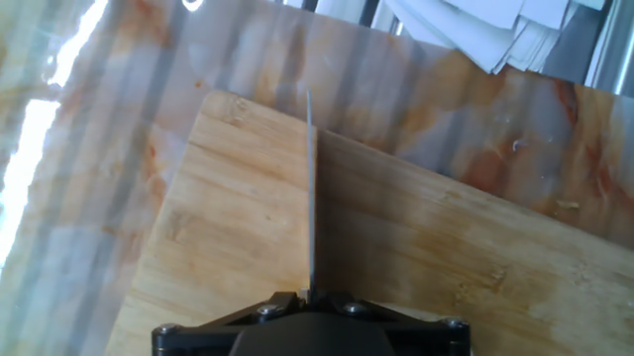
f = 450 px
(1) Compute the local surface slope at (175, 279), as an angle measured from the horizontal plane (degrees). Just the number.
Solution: 0
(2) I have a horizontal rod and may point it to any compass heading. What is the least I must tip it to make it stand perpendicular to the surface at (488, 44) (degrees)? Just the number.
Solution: 83
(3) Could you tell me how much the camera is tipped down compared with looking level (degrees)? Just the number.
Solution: 87
